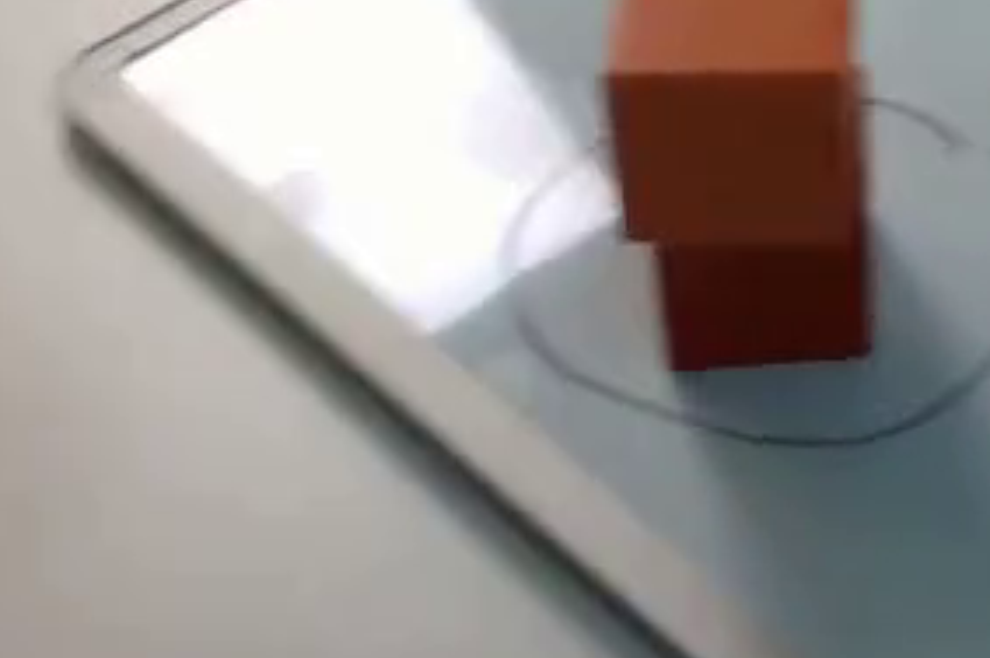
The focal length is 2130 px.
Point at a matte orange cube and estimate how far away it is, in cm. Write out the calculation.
Pixel: (736, 85)
Opposite edges: (606, 82), (858, 82)
Apparent size = 858 - 606 = 252 px
Real size: about 5.2 cm
Distance = focal length * real size / apparent size = 2130 * 5.2 / 252 = 44.0 cm
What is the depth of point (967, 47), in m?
0.590
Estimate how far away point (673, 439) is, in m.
0.503
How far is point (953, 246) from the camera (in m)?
0.538
